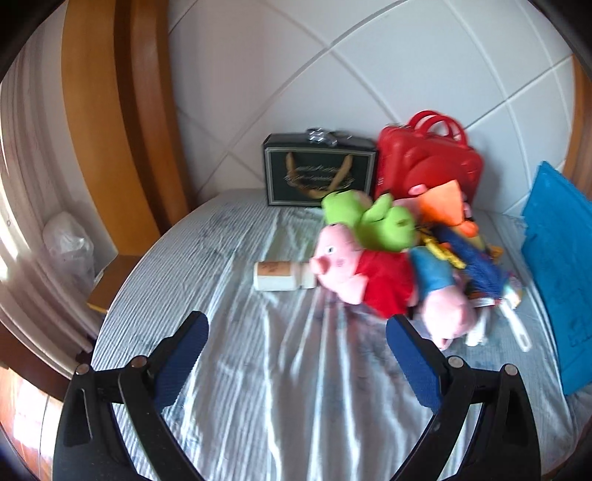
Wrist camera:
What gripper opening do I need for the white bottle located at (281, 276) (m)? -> About 0.050 metres
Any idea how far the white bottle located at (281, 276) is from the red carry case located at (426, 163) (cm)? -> About 39.4 centimetres
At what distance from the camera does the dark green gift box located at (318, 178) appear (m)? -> About 0.531 metres
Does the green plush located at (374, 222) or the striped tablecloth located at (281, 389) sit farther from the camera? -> The green plush
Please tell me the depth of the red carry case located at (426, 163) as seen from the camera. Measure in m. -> About 0.419 metres
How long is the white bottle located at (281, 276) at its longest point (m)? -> About 0.098 metres
